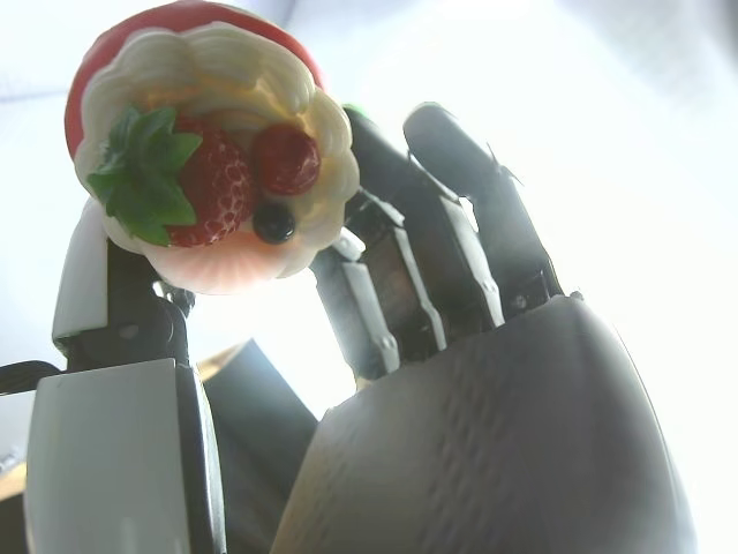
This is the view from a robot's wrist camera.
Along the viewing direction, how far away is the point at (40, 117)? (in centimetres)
20.1 centimetres
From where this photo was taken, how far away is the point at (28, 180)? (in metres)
0.187 metres
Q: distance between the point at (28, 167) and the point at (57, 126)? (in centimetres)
3.2 centimetres
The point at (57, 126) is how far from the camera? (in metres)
0.204 metres
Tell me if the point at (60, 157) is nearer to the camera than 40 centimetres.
yep
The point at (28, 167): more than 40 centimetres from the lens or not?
nope
